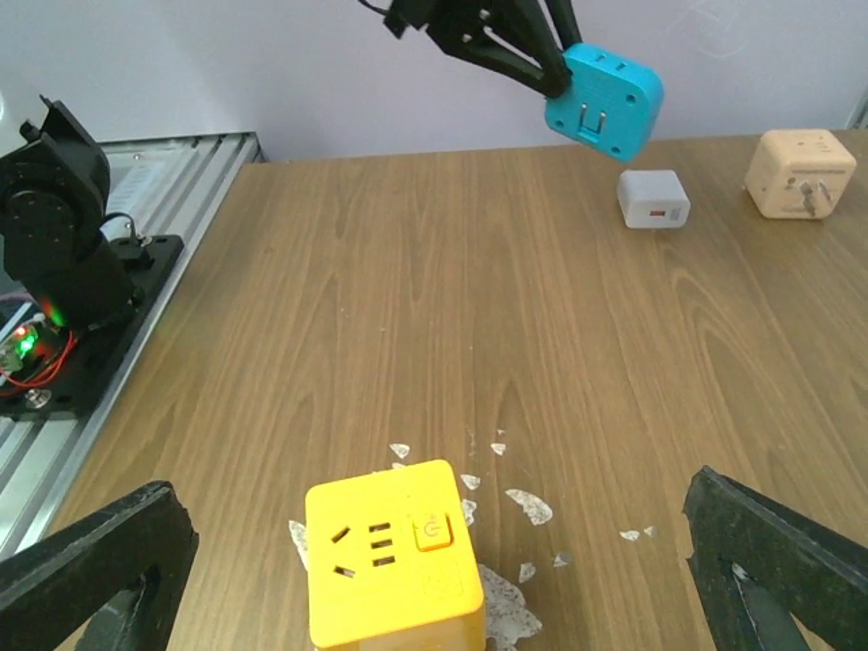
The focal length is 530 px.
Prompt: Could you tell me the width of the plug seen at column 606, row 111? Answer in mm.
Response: 52

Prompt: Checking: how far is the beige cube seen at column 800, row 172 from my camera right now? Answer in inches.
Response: 16.6

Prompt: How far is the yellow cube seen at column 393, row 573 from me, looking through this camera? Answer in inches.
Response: 7.2

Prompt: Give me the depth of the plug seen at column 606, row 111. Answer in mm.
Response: 304

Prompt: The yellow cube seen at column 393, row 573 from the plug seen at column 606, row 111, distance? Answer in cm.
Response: 26.7

